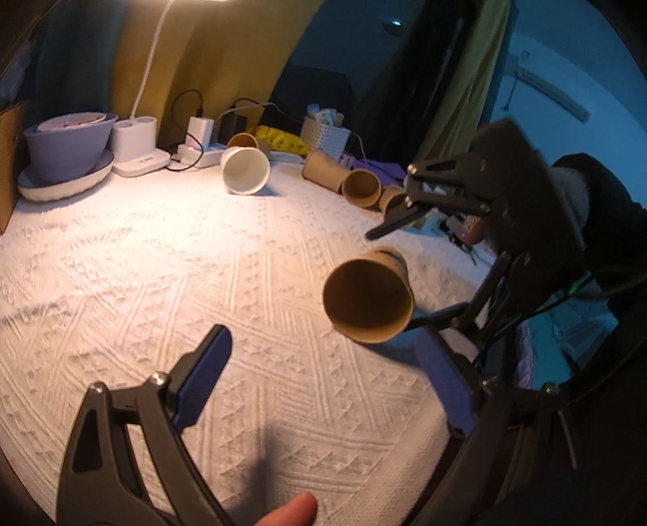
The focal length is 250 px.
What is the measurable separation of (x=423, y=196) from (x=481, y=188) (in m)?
0.047

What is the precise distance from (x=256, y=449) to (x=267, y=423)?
1.8 cm

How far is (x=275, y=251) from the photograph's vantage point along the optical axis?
0.263 meters

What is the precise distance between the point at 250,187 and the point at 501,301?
346 millimetres

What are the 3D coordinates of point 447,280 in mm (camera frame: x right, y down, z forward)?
(197, 27, 356)

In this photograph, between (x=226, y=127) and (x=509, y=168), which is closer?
(x=509, y=168)

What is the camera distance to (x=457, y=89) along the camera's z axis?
0.867 meters

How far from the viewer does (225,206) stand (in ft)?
0.987

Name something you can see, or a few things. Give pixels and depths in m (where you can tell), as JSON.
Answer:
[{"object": "plate", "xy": [65, 189]}, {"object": "white basket", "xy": [326, 136], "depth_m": 0.551}, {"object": "white textured tablecloth", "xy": [162, 283], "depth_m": 0.169}, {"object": "tan paper cup", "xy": [369, 300], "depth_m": 0.239}]

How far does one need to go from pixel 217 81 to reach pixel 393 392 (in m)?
0.546

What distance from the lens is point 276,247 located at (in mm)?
270

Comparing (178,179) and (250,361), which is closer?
(250,361)

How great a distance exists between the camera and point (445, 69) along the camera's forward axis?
86.5 centimetres

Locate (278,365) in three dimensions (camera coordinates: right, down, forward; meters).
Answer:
(-0.030, 0.069, 0.158)

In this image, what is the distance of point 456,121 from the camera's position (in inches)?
38.61

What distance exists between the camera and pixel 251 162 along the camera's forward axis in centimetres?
32.9

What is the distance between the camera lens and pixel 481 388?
0.064 metres
